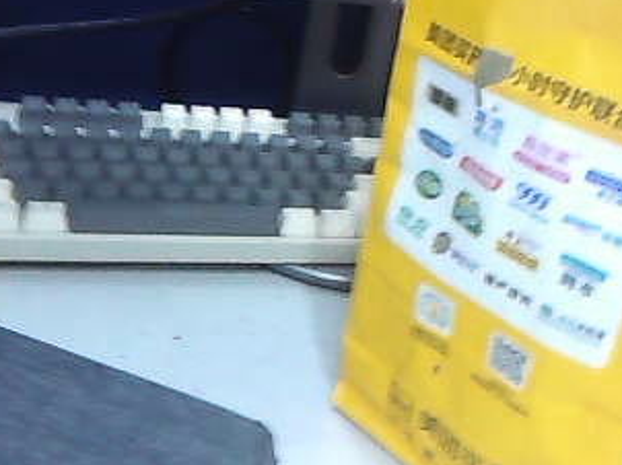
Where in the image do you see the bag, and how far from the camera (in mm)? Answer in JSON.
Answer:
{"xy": [596, 227], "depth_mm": 327}

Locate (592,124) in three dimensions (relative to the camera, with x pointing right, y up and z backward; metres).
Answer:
(0.097, 0.037, -0.315)

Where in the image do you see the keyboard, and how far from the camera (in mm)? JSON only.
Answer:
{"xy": [165, 167], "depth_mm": 587}

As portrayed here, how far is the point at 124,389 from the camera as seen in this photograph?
1.441 feet

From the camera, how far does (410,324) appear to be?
1.363ft

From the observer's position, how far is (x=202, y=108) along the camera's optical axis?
63.7 cm

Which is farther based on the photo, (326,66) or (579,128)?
(326,66)

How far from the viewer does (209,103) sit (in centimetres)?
69.8

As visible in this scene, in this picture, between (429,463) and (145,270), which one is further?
(145,270)

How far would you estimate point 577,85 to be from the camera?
31.5 cm

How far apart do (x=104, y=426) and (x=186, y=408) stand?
37 mm

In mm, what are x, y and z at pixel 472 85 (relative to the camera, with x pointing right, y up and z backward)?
(61, 56, -347)

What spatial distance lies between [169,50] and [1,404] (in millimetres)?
316

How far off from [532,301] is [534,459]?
75mm

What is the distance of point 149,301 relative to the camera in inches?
21.28

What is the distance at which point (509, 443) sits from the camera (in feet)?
1.287

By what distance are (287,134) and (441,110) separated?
0.279 metres

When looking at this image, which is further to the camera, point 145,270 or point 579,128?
point 145,270

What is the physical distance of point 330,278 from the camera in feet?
1.871
